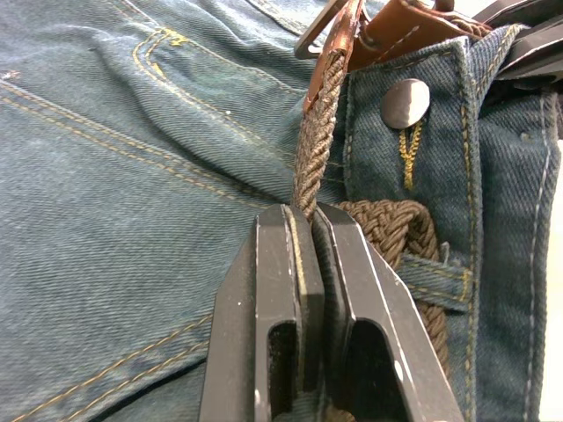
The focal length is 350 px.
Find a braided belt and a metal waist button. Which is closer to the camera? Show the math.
Braided belt: at (317, 132), depth ~ 9.2 cm
Metal waist button: at (405, 103), depth ~ 11.5 cm
Compare the depths: 9.2 < 11.5
Answer: braided belt
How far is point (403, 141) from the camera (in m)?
0.11
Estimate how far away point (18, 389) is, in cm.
9.0
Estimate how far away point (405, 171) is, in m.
0.11
